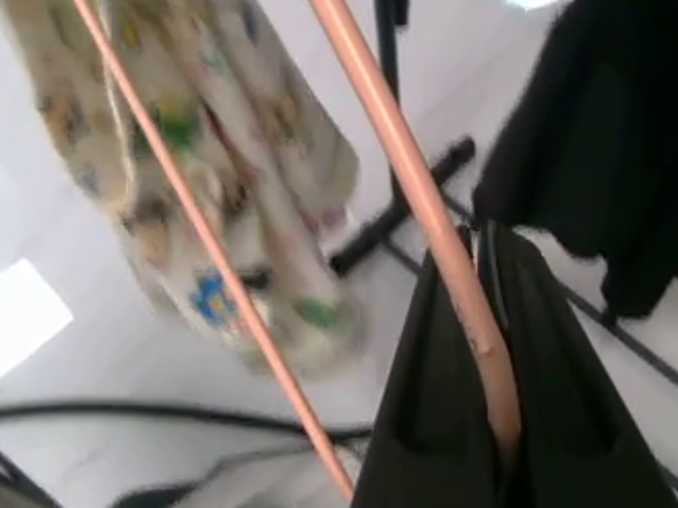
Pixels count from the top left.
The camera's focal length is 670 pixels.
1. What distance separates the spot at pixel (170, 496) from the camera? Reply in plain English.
Looks like 0.859 metres.
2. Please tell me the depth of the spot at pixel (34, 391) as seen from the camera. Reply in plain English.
1.183 metres.
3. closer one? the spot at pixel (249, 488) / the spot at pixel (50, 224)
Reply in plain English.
The spot at pixel (249, 488), by the look of it.
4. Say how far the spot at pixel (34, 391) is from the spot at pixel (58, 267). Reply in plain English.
I get 0.227 metres.
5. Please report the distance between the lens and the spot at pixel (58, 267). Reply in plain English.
About 1.277 metres.
